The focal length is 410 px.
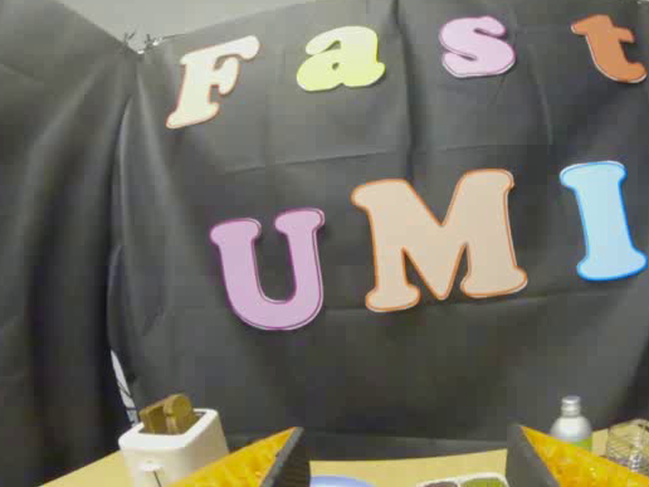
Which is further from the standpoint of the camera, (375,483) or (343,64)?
(343,64)

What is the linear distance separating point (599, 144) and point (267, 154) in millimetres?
807

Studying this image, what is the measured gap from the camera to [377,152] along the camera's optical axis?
92.5cm

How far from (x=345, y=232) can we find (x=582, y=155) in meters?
0.593

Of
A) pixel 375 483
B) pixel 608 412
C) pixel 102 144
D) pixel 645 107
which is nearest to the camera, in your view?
pixel 375 483

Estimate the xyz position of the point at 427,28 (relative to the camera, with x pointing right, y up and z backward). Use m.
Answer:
(0.239, 0.678, -0.954)

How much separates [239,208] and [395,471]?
2.455 ft

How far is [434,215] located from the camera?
870 millimetres

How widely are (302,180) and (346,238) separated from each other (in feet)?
0.636

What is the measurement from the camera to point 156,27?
1332mm

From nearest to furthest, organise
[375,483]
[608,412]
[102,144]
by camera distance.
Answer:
[375,483] → [608,412] → [102,144]

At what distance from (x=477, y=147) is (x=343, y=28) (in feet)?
1.846

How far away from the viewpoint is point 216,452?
59.0 centimetres

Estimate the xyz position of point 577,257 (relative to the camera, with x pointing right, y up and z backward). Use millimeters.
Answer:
(541, -28, -767)

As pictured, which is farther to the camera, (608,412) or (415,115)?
(415,115)

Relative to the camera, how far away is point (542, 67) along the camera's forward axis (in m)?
0.855

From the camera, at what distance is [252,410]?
3.000 feet

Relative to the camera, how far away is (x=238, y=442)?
2.898 ft

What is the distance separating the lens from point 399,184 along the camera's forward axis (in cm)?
89.8

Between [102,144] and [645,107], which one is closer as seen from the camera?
[645,107]

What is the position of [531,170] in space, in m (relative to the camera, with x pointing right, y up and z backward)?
(0.453, 0.197, -0.826)

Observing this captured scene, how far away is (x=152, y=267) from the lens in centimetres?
104.3

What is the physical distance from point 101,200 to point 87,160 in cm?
14.6
